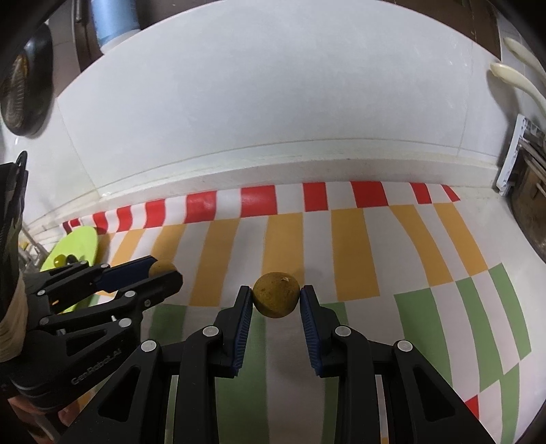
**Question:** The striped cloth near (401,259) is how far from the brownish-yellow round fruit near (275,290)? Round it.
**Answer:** 13cm

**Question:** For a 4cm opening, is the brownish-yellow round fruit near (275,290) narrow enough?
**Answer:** yes

